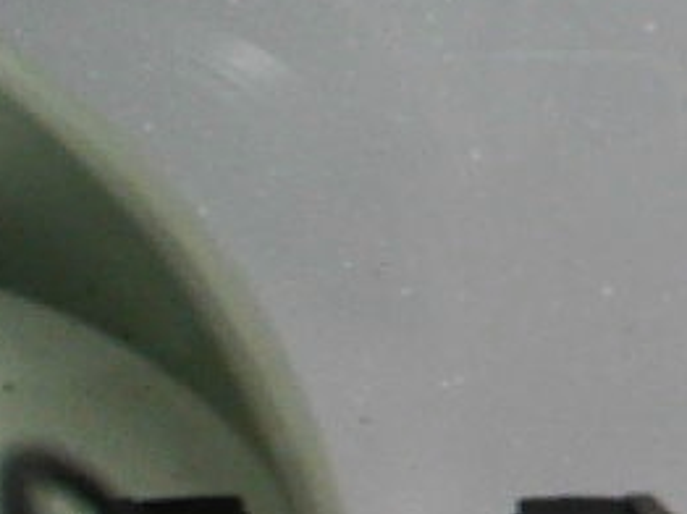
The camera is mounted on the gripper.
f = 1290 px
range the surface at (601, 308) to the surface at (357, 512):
3.8 cm
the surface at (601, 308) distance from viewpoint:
14.9 cm
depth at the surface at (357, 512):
15.5 cm
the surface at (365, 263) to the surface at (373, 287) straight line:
0.3 cm
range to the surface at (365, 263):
15.2 cm
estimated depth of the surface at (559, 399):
15.1 cm
